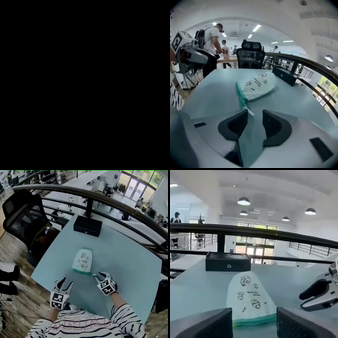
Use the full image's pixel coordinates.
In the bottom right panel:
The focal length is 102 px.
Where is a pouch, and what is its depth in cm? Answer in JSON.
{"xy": [249, 297], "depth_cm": 27.8}
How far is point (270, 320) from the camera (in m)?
0.243
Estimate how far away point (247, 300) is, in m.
0.269
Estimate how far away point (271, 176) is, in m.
3.654
